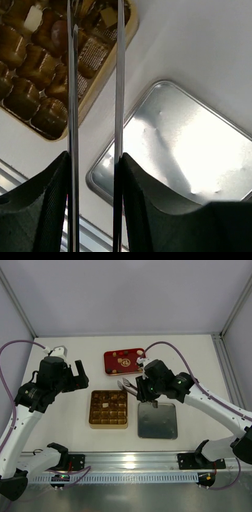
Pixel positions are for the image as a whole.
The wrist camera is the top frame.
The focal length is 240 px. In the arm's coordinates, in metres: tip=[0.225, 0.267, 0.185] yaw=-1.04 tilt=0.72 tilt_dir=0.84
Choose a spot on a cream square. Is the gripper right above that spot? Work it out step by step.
Cream square: at (32, 18)
Where the gripper would land: (131, 118)
Offset right in the image ≈ -0.120 m
Offset up in the image ≈ 0.123 m
Image right, in the arm's axes = (cos(yaw), sin(yaw)) = (cos(-1.04), sin(-1.04)) = (0.506, -0.862)
Image up, in the arm's axes = (-sin(yaw), cos(yaw)) = (0.862, 0.506)
Move = offset right × image right + offset up × image up = -0.120 × (0.506, -0.862) + 0.123 × (0.862, 0.506) = (0.045, 0.166) m
New position = tip + move = (0.225, 0.267) + (0.045, 0.166) = (0.270, 0.433) m
Length of the move = √(0.045² + 0.166²) = 0.172 m
Lined up (within 0.02 m)? 0.172 ≥ 0.02, so no
